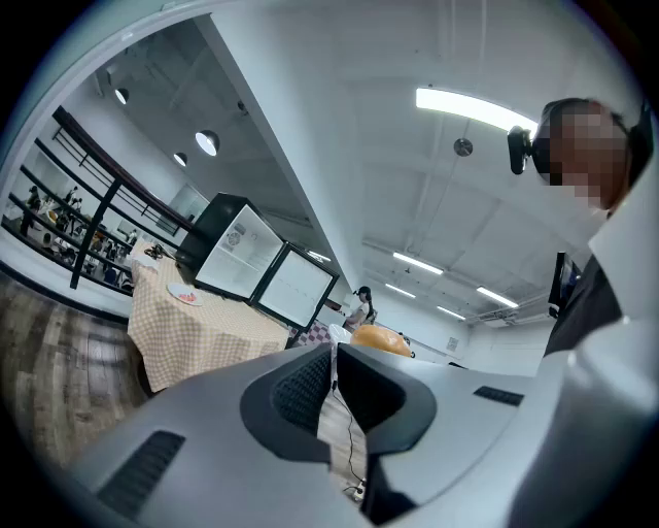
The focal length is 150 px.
<question>What's the camera depth reading for the point at (x=230, y=165), in m?</question>
<answer>Maybe 3.24 m.</answer>
<question>Out of the point at (x=415, y=162) and the point at (x=255, y=167), which is closer in?</question>
<answer>That's the point at (x=415, y=162).</answer>
<question>I'd like the distance from the camera to the point at (x=407, y=215). (Unit: m)</question>
<answer>3.52 m from the camera.</answer>
<question>the depth at the point at (x=290, y=174), in m?</question>
<answer>The point at (x=290, y=174) sits about 1.85 m away.</answer>
<question>Depth estimate for the point at (x=336, y=238), please. (Unit: m)</question>
<answer>3.59 m.</answer>
